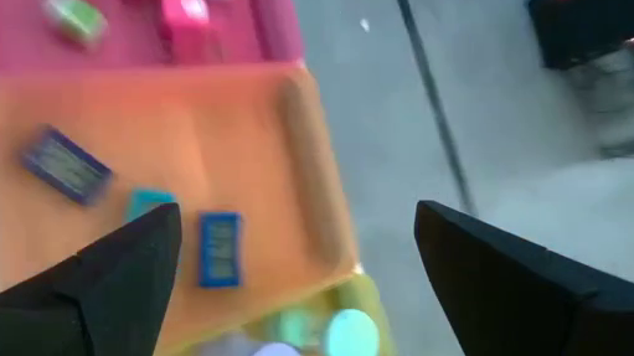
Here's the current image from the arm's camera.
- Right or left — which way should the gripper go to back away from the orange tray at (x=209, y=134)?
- Right
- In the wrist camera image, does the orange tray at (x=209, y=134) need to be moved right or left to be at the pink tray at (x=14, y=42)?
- Left
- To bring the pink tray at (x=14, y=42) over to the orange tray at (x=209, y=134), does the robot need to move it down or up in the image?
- Down
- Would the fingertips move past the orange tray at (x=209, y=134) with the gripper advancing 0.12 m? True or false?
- False
